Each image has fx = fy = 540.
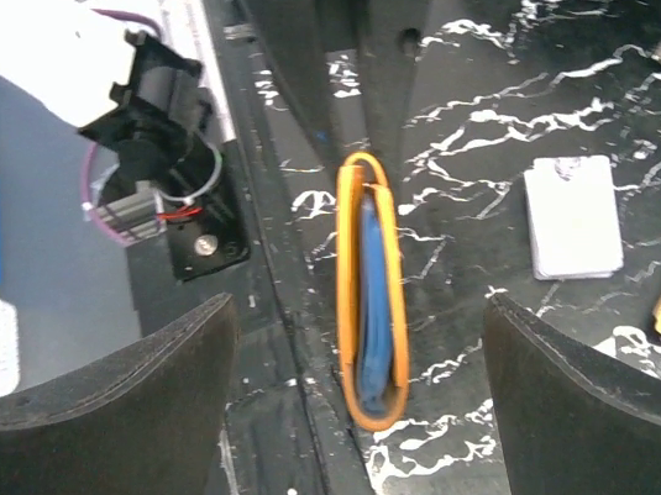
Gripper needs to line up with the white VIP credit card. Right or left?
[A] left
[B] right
B
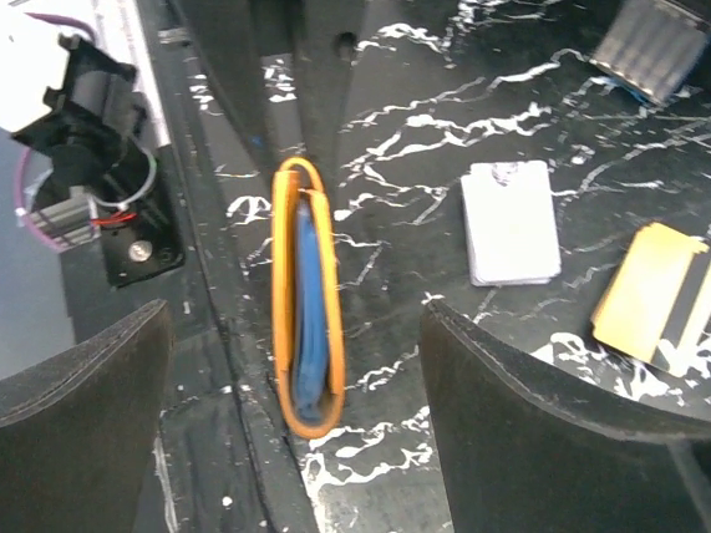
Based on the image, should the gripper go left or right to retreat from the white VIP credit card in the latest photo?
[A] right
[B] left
B
